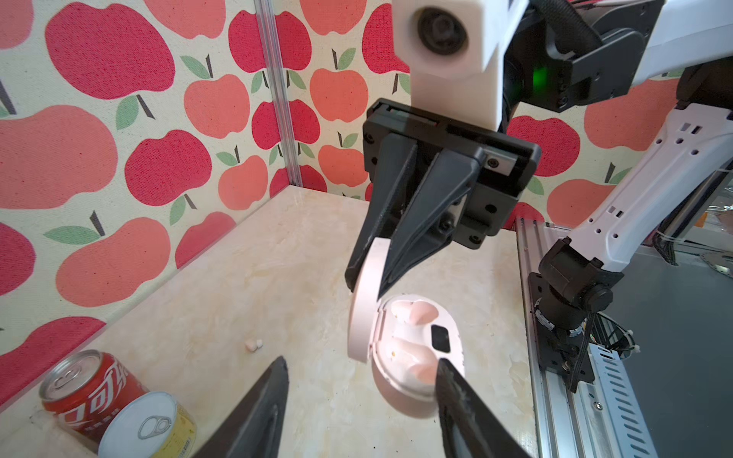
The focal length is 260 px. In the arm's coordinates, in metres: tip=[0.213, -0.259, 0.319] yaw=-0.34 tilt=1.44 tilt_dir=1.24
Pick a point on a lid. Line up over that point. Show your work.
Lid: at (75, 371)
Spot straight below the gripper: (361, 369)
Offset right in the image: about -0.338 m
Offset up in the image: about 0.104 m
Image right, in the arm's axes = (cos(yaw), sin(yaw)) = (cos(-0.34), sin(-0.34)) = (0.943, -0.333)
Image up, in the arm's axes = (-sin(yaw), cos(yaw)) = (0.333, 0.943)
Move = offset right * image right + offset up * image up = -0.338 * (0.943, -0.333) + 0.104 * (0.333, 0.943) = (-0.284, 0.211) m
New position = tip + move = (0.213, -0.259) + (-0.284, 0.211) = (-0.071, -0.048) m
Length of the move = sqrt((-0.284)^2 + 0.211^2) = 0.354 m
Lined up before moving (within 0.02 m)? 0.354 >= 0.02, so no
